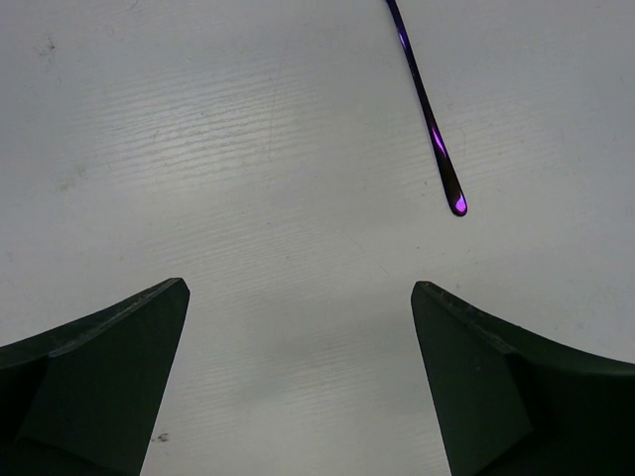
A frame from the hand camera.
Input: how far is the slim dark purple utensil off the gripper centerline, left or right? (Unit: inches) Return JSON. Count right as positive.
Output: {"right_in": 4.0}
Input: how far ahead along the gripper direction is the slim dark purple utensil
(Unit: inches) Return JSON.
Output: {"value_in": 4.2}
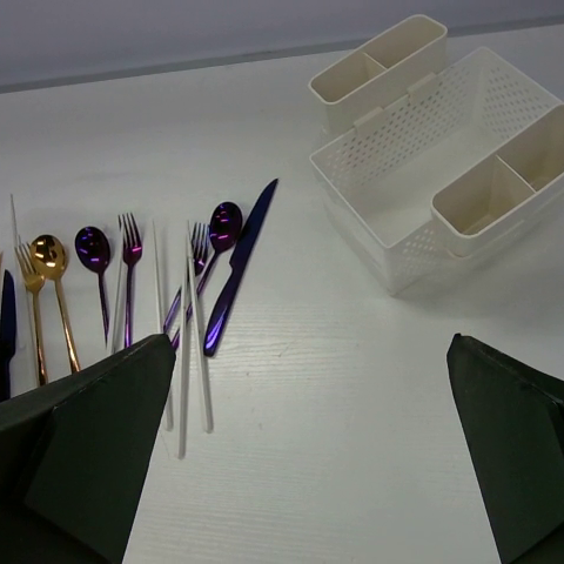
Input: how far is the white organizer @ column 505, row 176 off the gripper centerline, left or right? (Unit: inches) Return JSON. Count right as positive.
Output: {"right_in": 5.7}
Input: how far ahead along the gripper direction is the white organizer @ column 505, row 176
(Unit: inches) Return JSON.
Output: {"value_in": 7.8}
